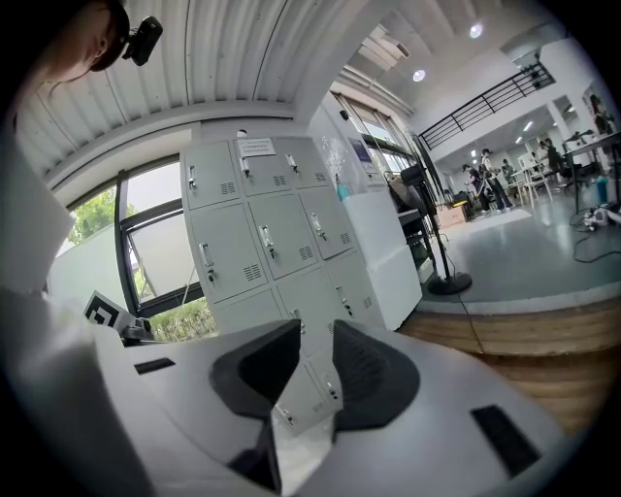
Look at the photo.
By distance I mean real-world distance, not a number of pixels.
Going straight from the point at (x=448, y=263) to the point at (x=283, y=173) covers 82.6 inches.
Measured from the camera, the point at (x=448, y=263) is 57.9 inches away.
In camera coordinates, the point at (x=385, y=149) has a depth of 119.2 inches.
Along the camera's viewing axis, the point at (x=292, y=163) is 33.7 inches out.
In this photo, of the point at (x=277, y=195) and the point at (x=371, y=249), the one closer to the camera is the point at (x=277, y=195).
Between the point at (x=277, y=195) and the point at (x=292, y=163), the distance is 10.7 inches.
